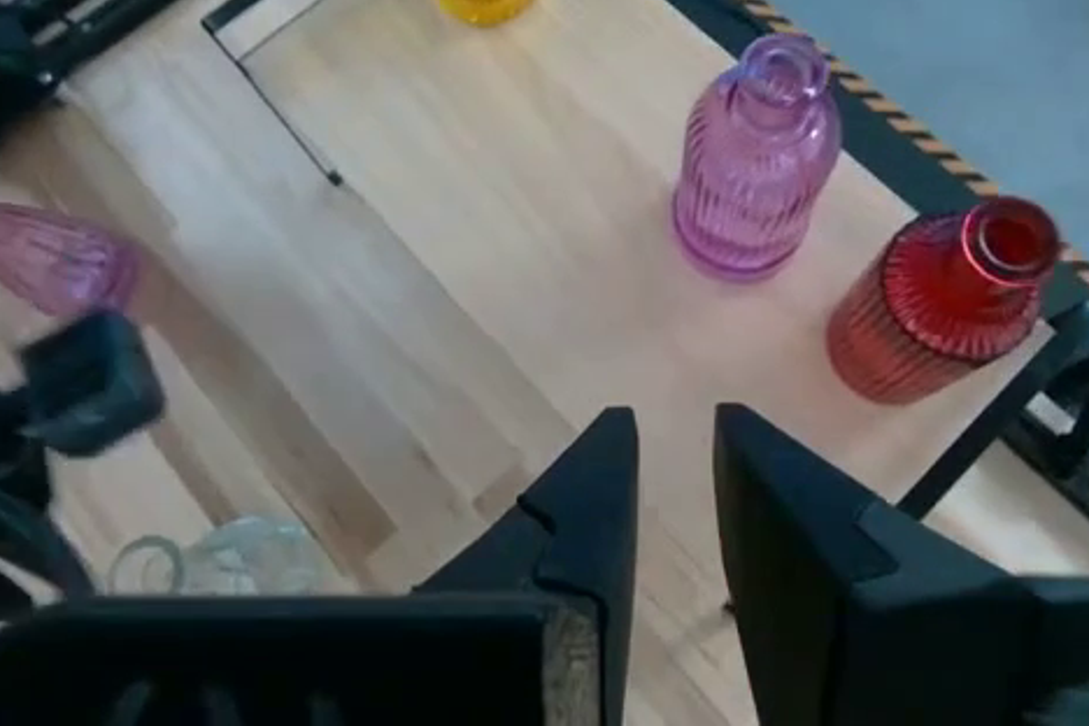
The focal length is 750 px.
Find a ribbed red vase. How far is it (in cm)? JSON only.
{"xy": [938, 310], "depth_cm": 25.8}
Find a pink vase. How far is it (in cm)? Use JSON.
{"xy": [59, 259], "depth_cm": 48.2}
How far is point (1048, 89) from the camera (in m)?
1.512
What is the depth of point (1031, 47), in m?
1.544
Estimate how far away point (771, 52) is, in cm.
25.7
